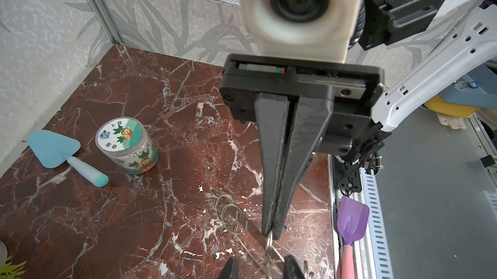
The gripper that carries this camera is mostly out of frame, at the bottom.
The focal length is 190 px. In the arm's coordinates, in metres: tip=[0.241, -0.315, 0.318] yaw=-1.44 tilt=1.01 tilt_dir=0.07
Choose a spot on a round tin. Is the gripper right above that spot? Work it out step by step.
Round tin: pixel (126, 145)
Spot straight below the gripper: (243, 276)
Offset right in the image ≈ -0.233 m
Offset up in the image ≈ 0.202 m
Image right, in the arm's axes = (cos(yaw), sin(yaw)) = (cos(-1.44), sin(-1.44)) = (0.130, -0.991)
Image up, in the arm's axes = (-sin(yaw), cos(yaw)) = (0.991, 0.130)
Move = offset right * image right + offset up * image up = -0.233 * (0.130, -0.991) + 0.202 * (0.991, 0.130) = (0.170, 0.257) m
Target = tip + move = (0.241, -0.315) + (0.170, 0.257) = (0.411, -0.058) m
Distance to move = sqrt(0.170^2 + 0.257^2) = 0.308 m
Lined up (within 0.02 m)? 0.308 >= 0.02, so no
